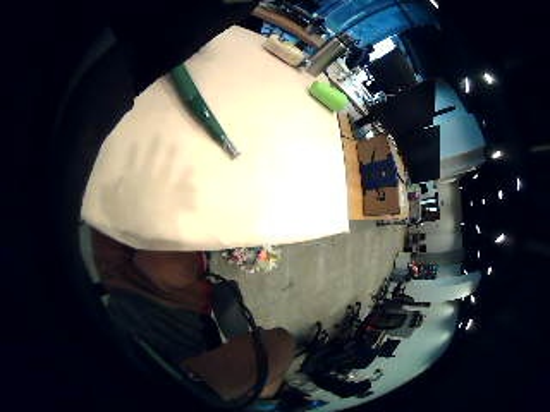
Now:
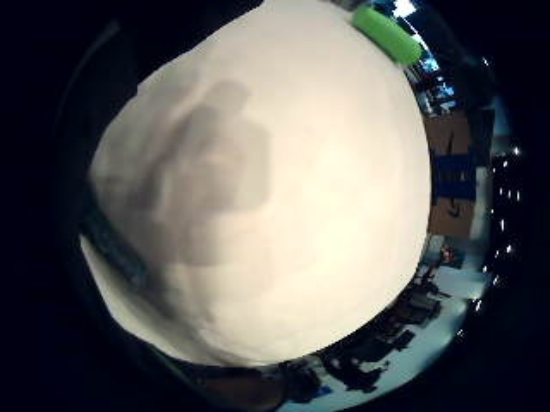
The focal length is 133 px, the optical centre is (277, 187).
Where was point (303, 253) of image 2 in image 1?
[276, 170]
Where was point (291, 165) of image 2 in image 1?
[273, 146]
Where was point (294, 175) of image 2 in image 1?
[274, 149]
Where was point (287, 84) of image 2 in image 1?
[274, 127]
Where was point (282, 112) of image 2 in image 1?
[272, 134]
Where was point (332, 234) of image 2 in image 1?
[285, 168]
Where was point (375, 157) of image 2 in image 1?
[302, 151]
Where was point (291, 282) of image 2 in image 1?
[273, 180]
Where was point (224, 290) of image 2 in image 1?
[252, 176]
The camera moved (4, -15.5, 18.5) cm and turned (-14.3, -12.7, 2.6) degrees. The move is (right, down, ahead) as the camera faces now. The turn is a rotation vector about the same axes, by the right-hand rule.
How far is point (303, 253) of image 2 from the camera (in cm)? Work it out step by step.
Same point in image 1: (276, 170)
Lens distortion: small
Without the rotation = (276, 170) rotated by (14.3, 12.7, -2.6) degrees = (305, 133)
Shift in y = 133 − 253 = -120 px
Pixels from centre = 133 − 187 = -54 px
Depth = (focal length × move down − pixels from centre × move ahead) ÷ shift = (133 × (-15.5) − (-54) × 18.5) ÷ (-120) = (-2061.5 − (-999)) ÷ (-120) = -1062.5 ÷ (-120) = 8.9 cm
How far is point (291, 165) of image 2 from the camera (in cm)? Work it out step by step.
Same point in image 1: (273, 146)
Lens distortion: small
Without the rotation = (273, 146) rotated by (14.3, 12.7, -2.6) degrees = (301, 104)
Shift in y = 104 − 165 = -61 px
Pixels from centre = 104 − 187 = -83 px
Depth = (focal length × move down − pixels from centre × move ahead) ÷ shift = (133 × (-15.5) − (-83) × 18.5) ÷ (-61) = (-2061.5 − (-1535.5)) ÷ (-61) = -526 ÷ (-61) = 8.6 cm
